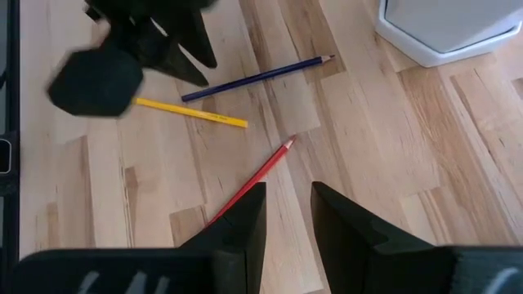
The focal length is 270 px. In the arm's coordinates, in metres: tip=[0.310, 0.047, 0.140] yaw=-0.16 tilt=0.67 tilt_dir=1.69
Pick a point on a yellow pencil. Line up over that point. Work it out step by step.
Yellow pencil: at (234, 122)
Spot straight below the gripper: (310, 210)
Offset right in the picture ≈ -0.074 m
Offset up in the picture ≈ 0.091 m
Picture right, in the arm's axes = (cos(yaw), sin(yaw)) = (cos(-0.16), sin(-0.16)) = (0.987, -0.159)
Picture up, in the arm's axes = (-sin(yaw), cos(yaw)) = (0.159, 0.987)
Move = offset right · picture right + offset up · picture up = -0.074 · (0.987, -0.159) + 0.091 · (0.159, 0.987) = (-0.059, 0.102) m
New position = tip + move = (0.310, 0.047) + (-0.059, 0.102) = (0.251, 0.149) m
Length of the move = √((-0.059)² + 0.102²) = 0.118 m
Lined up to begin with (within 0.02 m)? 0.118 ≥ 0.02, so no
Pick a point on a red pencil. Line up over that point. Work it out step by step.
Red pencil: at (279, 154)
Spot straight below the gripper: (310, 210)
Offset right in the picture ≈ -0.029 m
Offset up in the picture ≈ 0.055 m
Picture right, in the arm's axes = (cos(yaw), sin(yaw)) = (cos(-0.16), sin(-0.16)) = (0.987, -0.159)
Picture up, in the arm's axes = (-sin(yaw), cos(yaw)) = (0.159, 0.987)
Move = offset right · picture right + offset up · picture up = -0.029 · (0.987, -0.159) + 0.055 · (0.159, 0.987) = (-0.020, 0.059) m
New position = tip + move = (0.310, 0.047) + (-0.020, 0.059) = (0.290, 0.106) m
Length of the move = √((-0.020)² + 0.059²) = 0.062 m
Lined up to begin with (within 0.02 m)? 0.062 ≥ 0.02, so no
